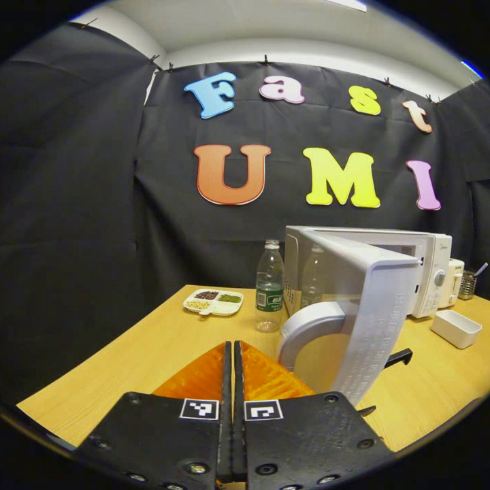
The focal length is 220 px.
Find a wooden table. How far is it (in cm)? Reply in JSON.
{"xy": [146, 347], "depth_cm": 34.4}
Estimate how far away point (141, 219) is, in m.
0.807
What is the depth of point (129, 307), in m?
0.755
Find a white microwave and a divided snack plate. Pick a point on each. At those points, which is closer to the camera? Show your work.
White microwave: pixel (422, 254), depth ≈ 36.5 cm
Divided snack plate: pixel (211, 297), depth ≈ 60.4 cm
Depths: 36.5 < 60.4
Closer: white microwave
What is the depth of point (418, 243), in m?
0.364
